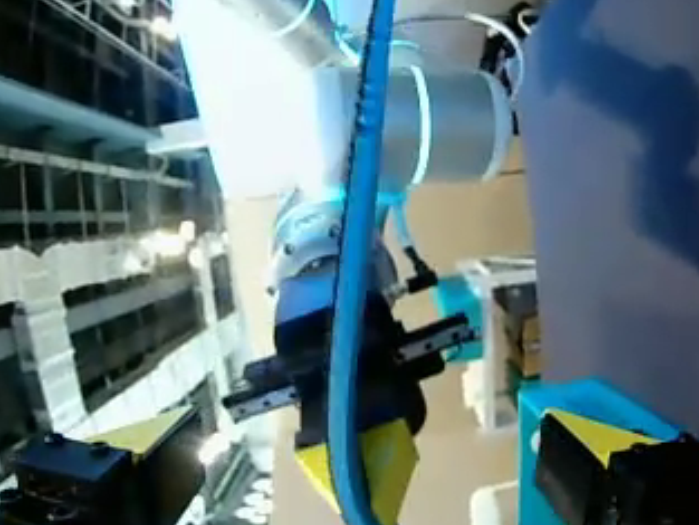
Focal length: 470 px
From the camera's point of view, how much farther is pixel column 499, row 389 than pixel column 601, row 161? 1.45 meters.
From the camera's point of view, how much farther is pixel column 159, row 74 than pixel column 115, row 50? 0.99 meters.
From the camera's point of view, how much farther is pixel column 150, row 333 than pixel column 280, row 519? 4.20 meters.
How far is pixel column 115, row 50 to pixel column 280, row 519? 6.47 meters.
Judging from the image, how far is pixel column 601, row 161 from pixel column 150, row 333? 6.97 meters.
